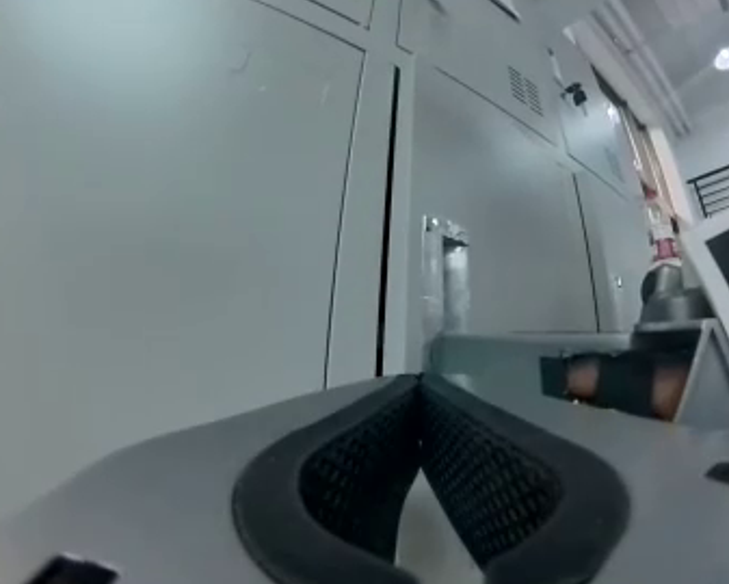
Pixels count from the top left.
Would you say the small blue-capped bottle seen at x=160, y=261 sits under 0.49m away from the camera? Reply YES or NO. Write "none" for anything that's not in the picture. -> none
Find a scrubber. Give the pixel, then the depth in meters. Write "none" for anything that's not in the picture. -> none
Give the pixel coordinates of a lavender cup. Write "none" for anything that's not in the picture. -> none
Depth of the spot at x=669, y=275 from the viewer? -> 0.119m
